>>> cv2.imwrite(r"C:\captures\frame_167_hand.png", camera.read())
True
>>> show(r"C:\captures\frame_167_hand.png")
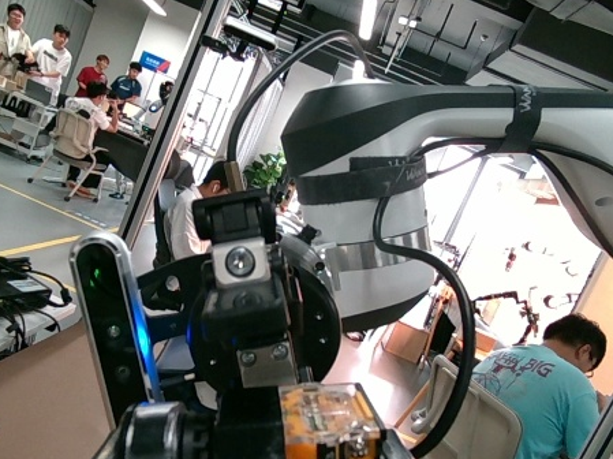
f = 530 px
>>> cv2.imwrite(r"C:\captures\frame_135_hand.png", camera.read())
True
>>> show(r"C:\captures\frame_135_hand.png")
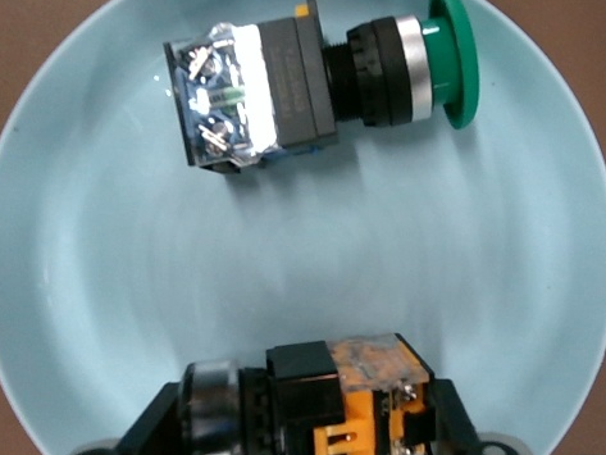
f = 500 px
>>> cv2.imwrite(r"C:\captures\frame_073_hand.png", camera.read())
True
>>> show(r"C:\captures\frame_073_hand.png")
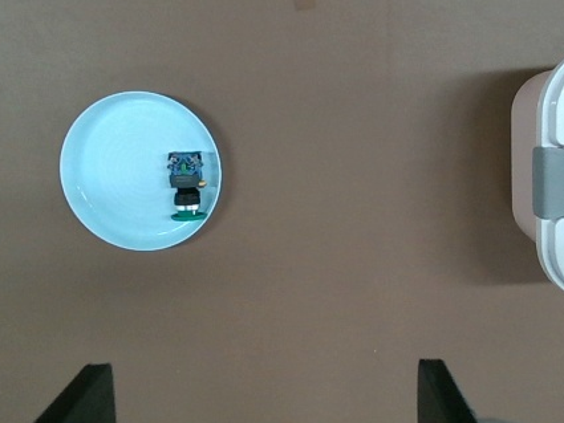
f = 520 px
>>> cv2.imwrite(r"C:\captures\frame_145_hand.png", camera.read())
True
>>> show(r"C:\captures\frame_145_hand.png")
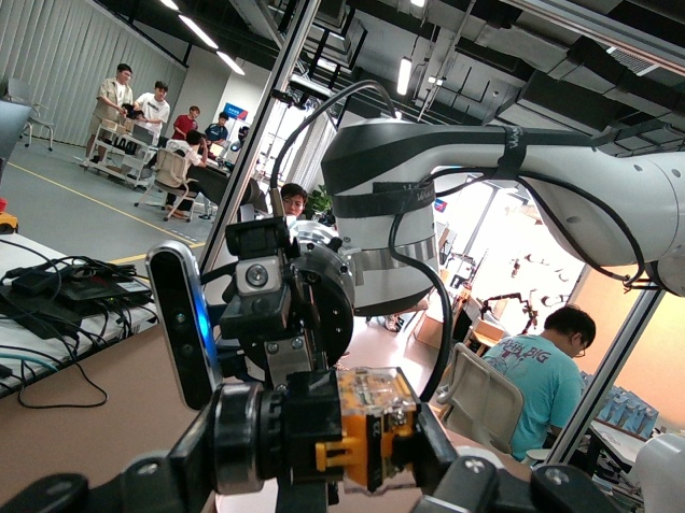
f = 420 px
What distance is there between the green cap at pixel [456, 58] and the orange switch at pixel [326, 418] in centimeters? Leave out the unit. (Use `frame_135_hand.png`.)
10.1
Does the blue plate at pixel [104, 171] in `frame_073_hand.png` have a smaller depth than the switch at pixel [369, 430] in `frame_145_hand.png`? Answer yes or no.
No.
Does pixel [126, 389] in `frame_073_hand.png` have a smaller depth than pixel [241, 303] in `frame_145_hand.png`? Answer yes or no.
No.
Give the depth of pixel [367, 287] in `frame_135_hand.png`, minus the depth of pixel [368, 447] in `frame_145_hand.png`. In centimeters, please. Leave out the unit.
3.2
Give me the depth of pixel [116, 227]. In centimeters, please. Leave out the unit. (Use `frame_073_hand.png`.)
62.1
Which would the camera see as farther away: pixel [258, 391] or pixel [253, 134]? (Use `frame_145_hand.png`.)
pixel [253, 134]
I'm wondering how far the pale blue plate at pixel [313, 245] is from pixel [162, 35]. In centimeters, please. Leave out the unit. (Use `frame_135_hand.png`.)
7.8
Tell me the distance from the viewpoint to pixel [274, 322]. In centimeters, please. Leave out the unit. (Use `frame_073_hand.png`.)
64.8
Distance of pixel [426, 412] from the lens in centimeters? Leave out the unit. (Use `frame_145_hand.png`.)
14.4
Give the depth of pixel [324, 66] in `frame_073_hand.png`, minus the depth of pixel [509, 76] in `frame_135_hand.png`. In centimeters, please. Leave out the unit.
43.1
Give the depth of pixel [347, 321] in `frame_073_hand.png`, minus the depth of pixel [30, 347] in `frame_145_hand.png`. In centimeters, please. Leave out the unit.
-18.8
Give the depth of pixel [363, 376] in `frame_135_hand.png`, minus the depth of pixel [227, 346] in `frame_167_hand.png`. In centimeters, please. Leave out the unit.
-3.5
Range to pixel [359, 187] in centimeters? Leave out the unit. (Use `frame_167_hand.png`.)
34.4
